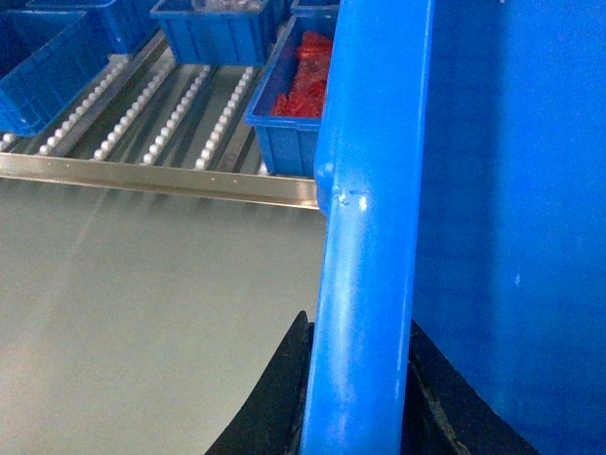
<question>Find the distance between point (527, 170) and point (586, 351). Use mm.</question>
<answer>about 101 mm</answer>
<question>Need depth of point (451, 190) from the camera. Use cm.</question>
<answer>about 22.0 cm</answer>
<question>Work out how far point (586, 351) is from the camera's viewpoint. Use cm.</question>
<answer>about 19.5 cm</answer>
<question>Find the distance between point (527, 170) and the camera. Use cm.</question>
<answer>about 22.0 cm</answer>
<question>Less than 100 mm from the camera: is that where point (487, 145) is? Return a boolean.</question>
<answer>false</answer>
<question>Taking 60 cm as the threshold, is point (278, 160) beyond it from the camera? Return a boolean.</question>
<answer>true</answer>
